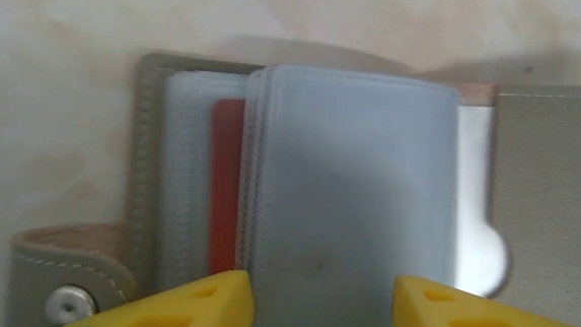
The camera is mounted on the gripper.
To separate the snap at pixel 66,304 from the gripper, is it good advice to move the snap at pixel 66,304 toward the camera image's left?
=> yes
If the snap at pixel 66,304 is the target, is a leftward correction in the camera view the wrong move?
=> no
